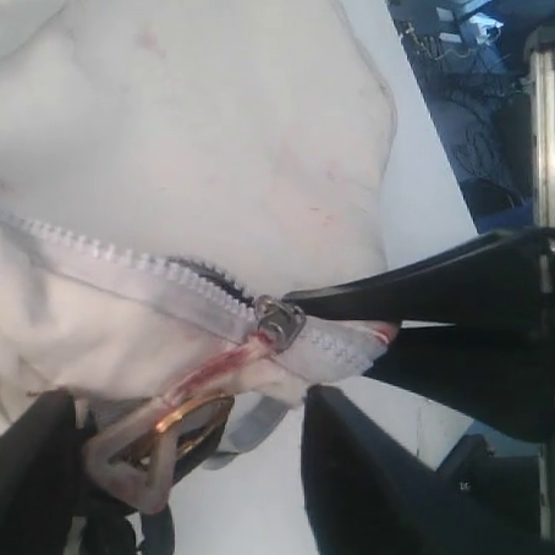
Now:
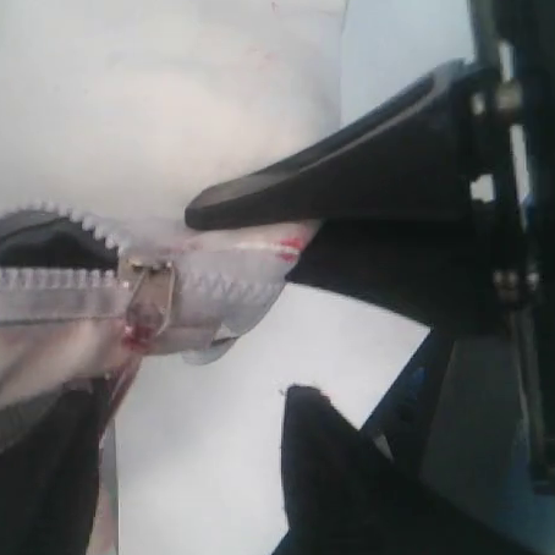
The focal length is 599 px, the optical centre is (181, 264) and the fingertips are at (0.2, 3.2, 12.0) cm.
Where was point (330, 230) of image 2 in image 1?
[404, 337]
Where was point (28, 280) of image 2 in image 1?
[209, 291]
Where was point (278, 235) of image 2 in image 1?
[372, 325]
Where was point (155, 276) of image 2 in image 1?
[286, 316]
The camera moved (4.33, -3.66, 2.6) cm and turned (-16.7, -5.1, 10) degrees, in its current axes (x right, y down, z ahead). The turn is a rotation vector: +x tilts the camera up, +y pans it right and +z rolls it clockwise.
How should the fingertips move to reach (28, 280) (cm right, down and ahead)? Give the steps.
Match in image 1: (209, 291)
Lens distortion: small
Corrected for the turn = (209, 291) rotated by (16.7, 5.1, -10) degrees = (253, 103)
Disparity in x = 253 − 28 = 225 px
Pixels from centre = 253 − 181 = 72 px
Depth = (focal length × move right − pixels from centre × move ahead) / disparity = (599 × 4.33 − 72 × 2.6) / 225 = (2593.67 − 187.2) / 225 = 2406.47 / 225 = 10.7 cm
Right of the camera = (x − centre x) × depth / focal length = (28 − 181) × 10.7 / 599 = -2.7 cm
Down from the camera = (y − centre y) × depth / focal length = (280 − 264) × 10.7 / 599 = 0.3 cm
Offset = (right, down, depth) − fingertips = (-2.7, 0.3, 10.7) − (0.2, 3.2, 12.0) = (-2.9, -2.9, -1.3) cm
Is that point where the fingertips would close? no
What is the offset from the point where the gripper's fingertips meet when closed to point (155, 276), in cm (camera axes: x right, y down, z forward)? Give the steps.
Match in image 1: (286, 316)
Lens distortion: small
Corrected for the turn = (286, 316) rotated by (16.7, 5.1, -10) degrees = (337, 115)
Disparity in x = 337 − 155 = 182 px
Pixels from centre = 337 − 181 = 156 px
Depth = (focal length × move right − pixels from centre × move ahead) / disparity = (599 × 4.33 − 156 × 2.6) / 182 = (2593.67 − 405.6) / 182 = 2188.07 / 182 = 12.0 cm
Right of the camera = (x − centre x) × depth / focal length = (155 − 181) × 12.0 / 599 = -0.5 cm
Down from the camera = (y − centre y) × depth / focal length = (276 − 264) × 12.0 / 599 = 0.2 cm
Offset = (right, down, depth) − fingertips = (-0.5, 0.2, 12.0) − (0.2, 3.2, 12.0) = (-0.7, -3.0, 0.0) cm
Is that point where the fingertips would close? no
